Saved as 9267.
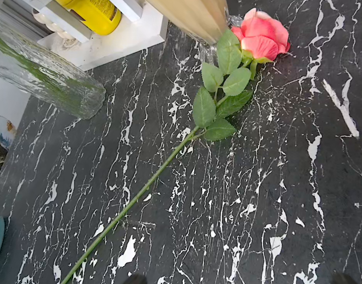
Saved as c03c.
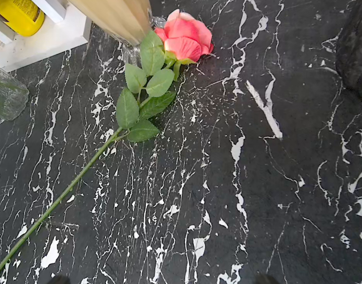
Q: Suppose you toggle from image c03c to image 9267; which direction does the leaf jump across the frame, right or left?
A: right
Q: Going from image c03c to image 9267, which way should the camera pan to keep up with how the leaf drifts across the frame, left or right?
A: right
